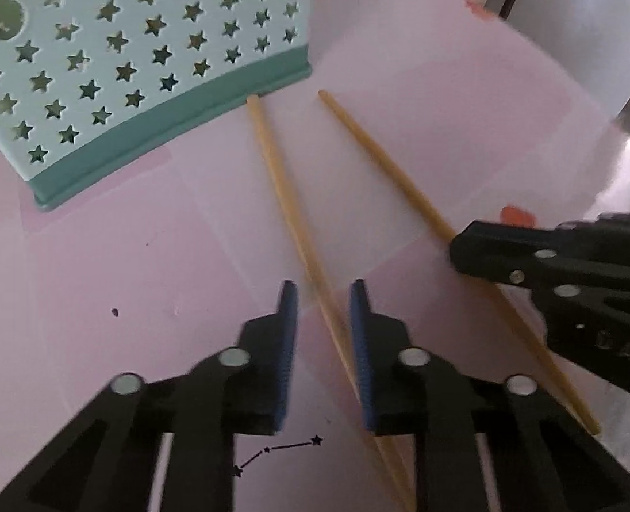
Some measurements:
Straight-line distance, the spot at <294, 177> to the spot at <403, 352> (inches)?
Answer: 4.5 inches
Which lies at the greater depth: the spot at <67, 24> or the spot at <294, 177>?
Answer: The spot at <294, 177>
Looking from the camera, how much further away is the spot at <188, 14> than the spot at <403, 352> (inches)?
Answer: 1.8 inches
Kindly provide the distance between the spot at <188, 14> and the spot at <67, 24>. [inches]
Answer: 2.4 inches
How far is the spot at <189, 111> from me, looking through this camera (inches)?
Answer: 7.0 inches
Please estimate how far the spot at <552, 217> lies from the spot at <189, 111>. [inches]
Answer: 8.7 inches
What distance separates the spot at <552, 217> from the camera (inches)?
Answer: 6.8 inches
Give the depth of the spot at <434, 138> relative to the camera. [inches]
Answer: 7.5 inches
